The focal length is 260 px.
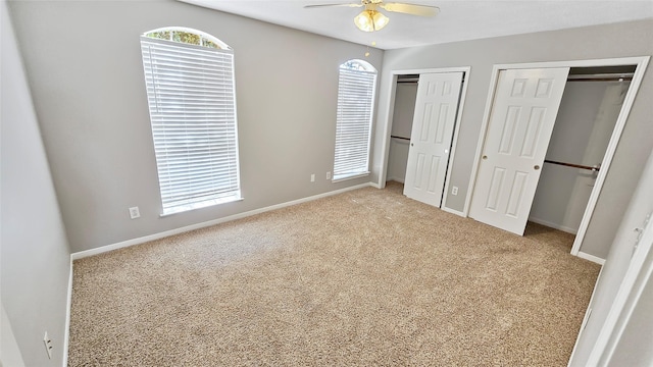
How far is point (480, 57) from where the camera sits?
3.34 m

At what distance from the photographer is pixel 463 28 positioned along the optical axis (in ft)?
9.33

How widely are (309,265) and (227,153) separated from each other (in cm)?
167

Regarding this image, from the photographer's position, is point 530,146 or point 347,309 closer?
point 347,309

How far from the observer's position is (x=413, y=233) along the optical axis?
3227 mm

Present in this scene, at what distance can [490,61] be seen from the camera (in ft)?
10.7

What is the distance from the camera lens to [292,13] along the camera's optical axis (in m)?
2.66

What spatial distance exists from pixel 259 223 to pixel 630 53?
4161 mm

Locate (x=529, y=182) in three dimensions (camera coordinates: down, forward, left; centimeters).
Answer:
(-1, 322, -250)

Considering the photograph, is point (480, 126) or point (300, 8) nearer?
point (300, 8)

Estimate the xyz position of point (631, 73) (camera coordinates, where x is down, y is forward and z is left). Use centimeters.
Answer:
(-117, 279, -326)

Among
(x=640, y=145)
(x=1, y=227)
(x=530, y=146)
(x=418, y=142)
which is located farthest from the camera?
(x=418, y=142)

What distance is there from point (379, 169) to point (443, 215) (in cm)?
148

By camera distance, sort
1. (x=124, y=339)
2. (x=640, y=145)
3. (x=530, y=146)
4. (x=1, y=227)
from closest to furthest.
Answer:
(x=1, y=227)
(x=124, y=339)
(x=640, y=145)
(x=530, y=146)

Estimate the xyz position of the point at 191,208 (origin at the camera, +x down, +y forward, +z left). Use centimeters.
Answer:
(29, 300, 156)

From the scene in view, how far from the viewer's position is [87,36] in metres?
2.11

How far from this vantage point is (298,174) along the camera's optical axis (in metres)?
3.89

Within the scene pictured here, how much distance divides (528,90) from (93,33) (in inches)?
172

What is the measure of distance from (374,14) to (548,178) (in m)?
3.37

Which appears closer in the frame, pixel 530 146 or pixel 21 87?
pixel 21 87

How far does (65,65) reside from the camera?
6.80ft

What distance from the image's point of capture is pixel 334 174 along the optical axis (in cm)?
442

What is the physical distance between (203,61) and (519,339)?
3647mm
